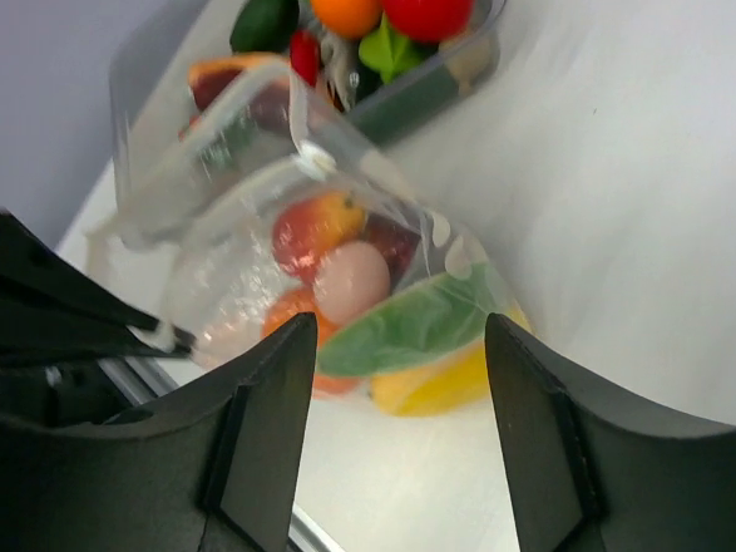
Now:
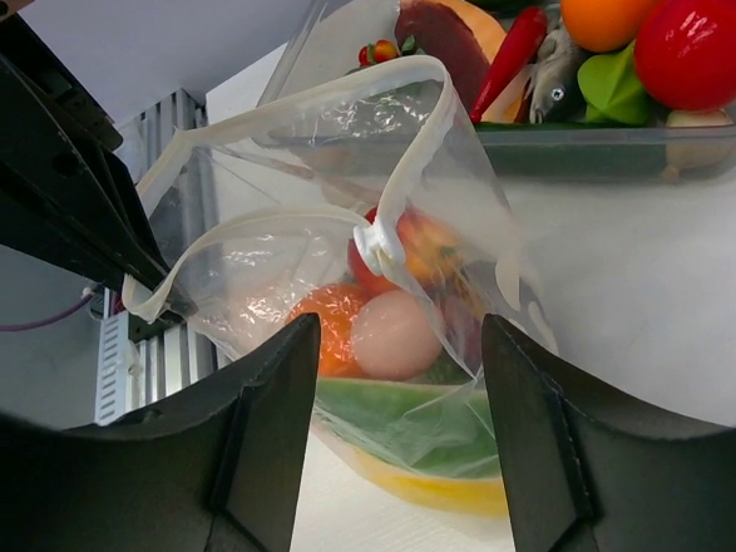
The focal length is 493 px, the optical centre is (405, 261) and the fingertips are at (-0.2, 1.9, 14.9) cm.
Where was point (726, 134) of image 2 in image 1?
[479, 33]
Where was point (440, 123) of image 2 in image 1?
[300, 108]
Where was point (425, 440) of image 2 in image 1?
[420, 326]
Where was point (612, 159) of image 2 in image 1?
[419, 99]
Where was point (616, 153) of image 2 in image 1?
[418, 93]
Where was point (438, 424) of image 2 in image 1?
[418, 312]
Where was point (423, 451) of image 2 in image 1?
[422, 334]
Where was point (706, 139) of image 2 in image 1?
[469, 44]
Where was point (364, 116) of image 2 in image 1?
[235, 138]
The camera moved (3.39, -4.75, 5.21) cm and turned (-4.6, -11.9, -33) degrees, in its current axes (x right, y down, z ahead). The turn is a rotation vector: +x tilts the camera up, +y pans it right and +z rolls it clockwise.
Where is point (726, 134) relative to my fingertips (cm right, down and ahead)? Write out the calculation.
Match in image 1: (479, 33)
Lens distortion: small
With the camera's turn undone = (479, 33) rotated by (4.6, 11.9, 33) degrees = (730, 82)
Shift in y = 82 - 134 = -52 px
Pixels from centre = 82 - 261 = -179 px
Depth = (focal length * move down - pixels from centre * move ahead) / shift = (493 * (-4.75) - (-179) * 5.21) / (-52) = (-2341.75 - (-932.59)) / (-52) = -1409.16 / (-52) = 27.1 cm
Right of the camera ≈ 17.9 cm
Down from the camera ≈ -7.1 cm
From the fingertips = (right, down, depth) - fingertips = (17.9, -7.1, 27.1) - (-0.2, 1.9, 14.9) = (18.1, -9.0, 12.2) cm
Would closing now pinch that exact spot? no
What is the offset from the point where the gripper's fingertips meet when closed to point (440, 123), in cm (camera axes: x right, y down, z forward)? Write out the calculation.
Match in image 1: (300, 108)
Lens distortion: small
With the camera's turn undone = (300, 108) rotated by (4.6, 11.9, 33) degrees = (511, 61)
Shift in x = 511 - 440 = 71 px
Pixels from centre = 511 - 405 = 106 px
Depth = (focal length * move right - pixels from centre * move ahead) / shift = (493 * 3.39 - 106 * 5.21) / 71 = (1671.27 - 552.26) / 71 = 1119.01 / 71 = 15.8 cm
Right of the camera = (x - centre x) * depth / focal length = (440 - 405) * 15.8 / 493 = 1.1 cm
Down from the camera = (y - centre y) * depth / focal length = (123 - 261) * 15.8 / 493 = -4.4 cm
From the fingertips = (right, down, depth) - fingertips = (1.1, -4.4, 15.8) - (-0.2, 1.9, 14.9) = (1.3, -6.3, 0.9) cm
Would closing now pinch that exact spot? no
